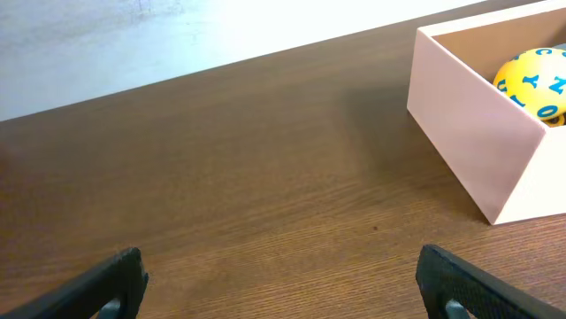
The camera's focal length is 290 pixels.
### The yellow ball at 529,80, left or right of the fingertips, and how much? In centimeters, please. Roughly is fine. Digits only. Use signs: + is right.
22

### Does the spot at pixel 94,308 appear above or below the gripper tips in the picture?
below

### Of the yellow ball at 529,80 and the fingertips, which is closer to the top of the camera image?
the yellow ball at 529,80

